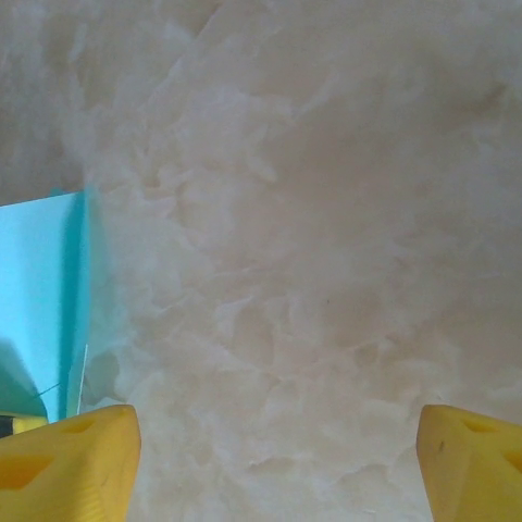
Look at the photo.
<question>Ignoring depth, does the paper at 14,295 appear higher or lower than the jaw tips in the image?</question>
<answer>In the image, the paper at 14,295 appears higher than the jaw tips.</answer>
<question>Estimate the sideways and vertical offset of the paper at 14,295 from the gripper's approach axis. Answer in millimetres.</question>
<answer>It's 129 mm to the left and 32 mm down in the gripper's frame.</answer>
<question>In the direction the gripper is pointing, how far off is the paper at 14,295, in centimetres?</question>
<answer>Roughly 11.4 cm.</answer>
